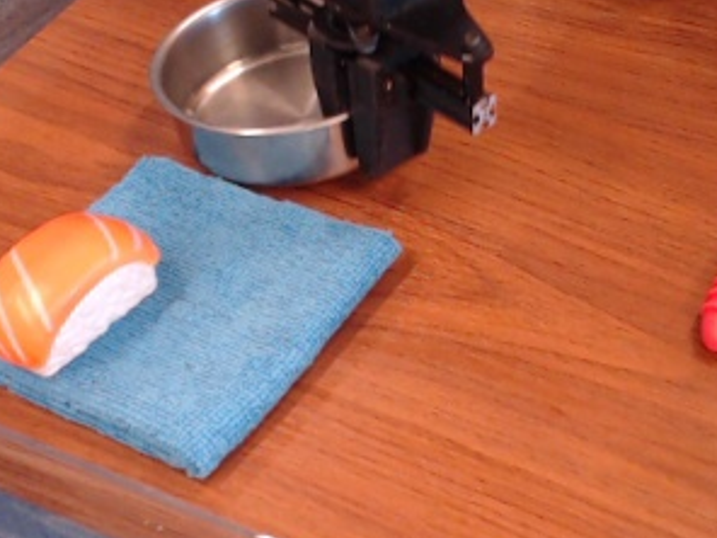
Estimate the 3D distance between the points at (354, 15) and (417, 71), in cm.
2.6
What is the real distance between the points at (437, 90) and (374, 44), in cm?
3.2
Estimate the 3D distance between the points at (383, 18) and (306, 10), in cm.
5.0
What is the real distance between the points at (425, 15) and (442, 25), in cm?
0.8
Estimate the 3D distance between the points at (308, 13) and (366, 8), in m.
0.045
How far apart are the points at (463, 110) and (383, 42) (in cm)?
4.3
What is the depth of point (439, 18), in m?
0.454
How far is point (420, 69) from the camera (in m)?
0.465
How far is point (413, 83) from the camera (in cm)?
46.7
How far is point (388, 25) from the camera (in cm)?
45.2
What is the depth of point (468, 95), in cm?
45.2
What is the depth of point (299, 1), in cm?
49.6
